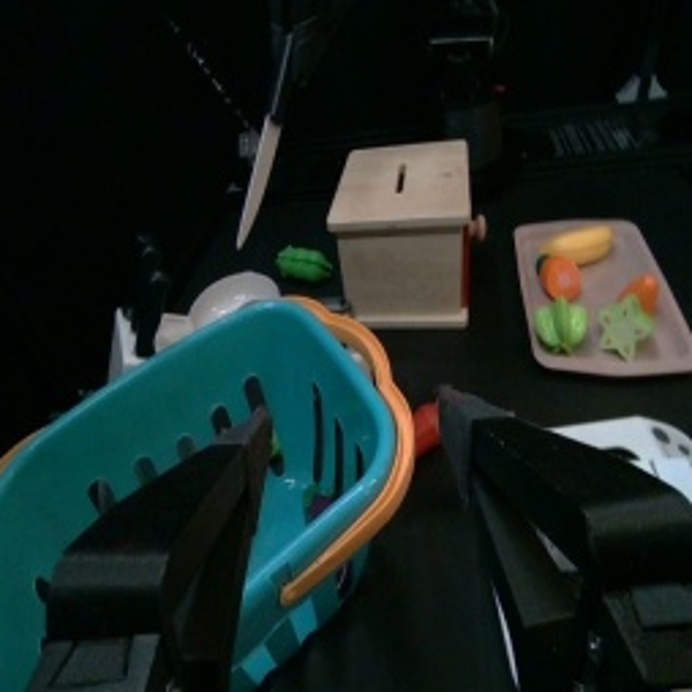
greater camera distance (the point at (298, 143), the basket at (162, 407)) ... the point at (298, 143)
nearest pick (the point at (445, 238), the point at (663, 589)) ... the point at (663, 589)
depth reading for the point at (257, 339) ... 34.3 cm
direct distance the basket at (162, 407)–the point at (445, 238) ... 28.7 cm
